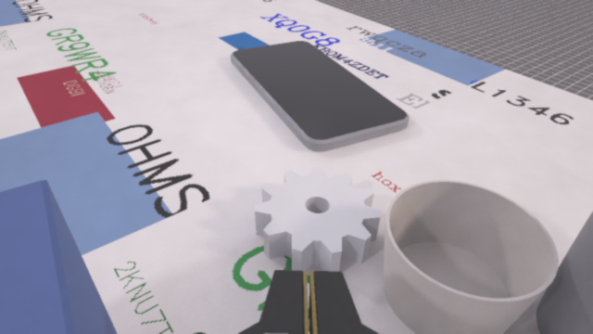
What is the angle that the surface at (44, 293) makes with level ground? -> 0°
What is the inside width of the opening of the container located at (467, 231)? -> 54 mm
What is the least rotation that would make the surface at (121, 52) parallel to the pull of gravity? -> 90°
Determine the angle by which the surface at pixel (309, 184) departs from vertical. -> 90°
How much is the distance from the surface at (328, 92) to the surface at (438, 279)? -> 157 mm
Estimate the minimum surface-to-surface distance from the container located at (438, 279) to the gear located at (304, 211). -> 7 mm
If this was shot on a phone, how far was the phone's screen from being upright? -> 37°
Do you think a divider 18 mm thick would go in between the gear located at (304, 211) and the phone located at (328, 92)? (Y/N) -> Y
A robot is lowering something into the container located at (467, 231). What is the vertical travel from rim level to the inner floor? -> 31 mm
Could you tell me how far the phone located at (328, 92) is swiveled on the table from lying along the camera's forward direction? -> 27°
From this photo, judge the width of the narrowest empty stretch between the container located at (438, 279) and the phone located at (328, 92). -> 78 mm
